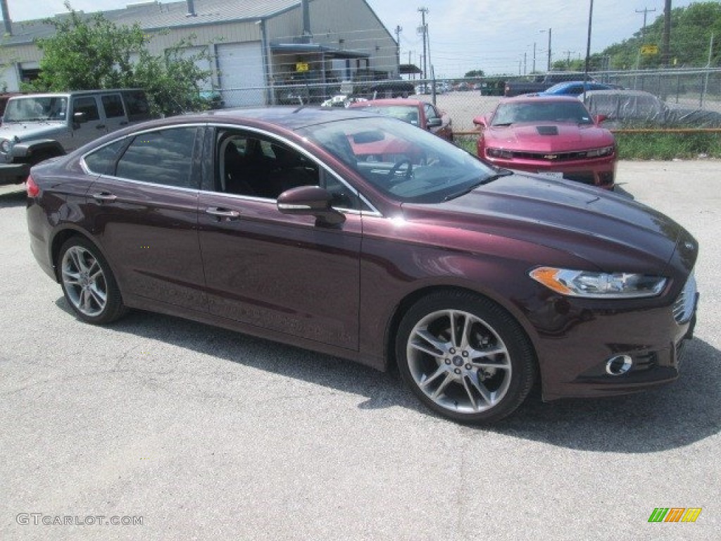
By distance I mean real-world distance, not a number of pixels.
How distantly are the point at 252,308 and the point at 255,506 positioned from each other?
4.66 ft

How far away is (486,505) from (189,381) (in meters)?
2.07

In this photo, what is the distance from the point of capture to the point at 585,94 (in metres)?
14.2

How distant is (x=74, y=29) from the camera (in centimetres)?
1627

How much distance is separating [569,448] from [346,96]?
16783 millimetres

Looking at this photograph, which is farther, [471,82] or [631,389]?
[471,82]

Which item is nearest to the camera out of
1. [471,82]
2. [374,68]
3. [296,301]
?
[296,301]

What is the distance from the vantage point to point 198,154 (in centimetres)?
405

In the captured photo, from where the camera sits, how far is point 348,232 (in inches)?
133

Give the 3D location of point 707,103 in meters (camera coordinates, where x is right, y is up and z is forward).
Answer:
(8.53, 4.11, 15.19)

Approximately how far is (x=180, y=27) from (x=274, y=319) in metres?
31.8

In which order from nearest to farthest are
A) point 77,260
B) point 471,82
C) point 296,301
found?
1. point 296,301
2. point 77,260
3. point 471,82

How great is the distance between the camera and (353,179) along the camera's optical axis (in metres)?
3.46

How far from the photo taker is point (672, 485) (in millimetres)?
2697

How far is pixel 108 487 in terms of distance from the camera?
9.50ft

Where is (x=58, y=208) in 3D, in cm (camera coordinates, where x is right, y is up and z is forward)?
(-229, 47, 470)

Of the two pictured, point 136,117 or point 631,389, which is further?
point 136,117

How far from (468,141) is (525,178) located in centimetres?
1081

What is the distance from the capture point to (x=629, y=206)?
3.74 meters

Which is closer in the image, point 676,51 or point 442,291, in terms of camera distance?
point 442,291

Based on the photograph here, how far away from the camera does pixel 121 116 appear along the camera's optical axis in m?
12.9

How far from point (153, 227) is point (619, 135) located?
12080 millimetres

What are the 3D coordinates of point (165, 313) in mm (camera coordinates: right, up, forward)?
(-1374, -301, 4363)
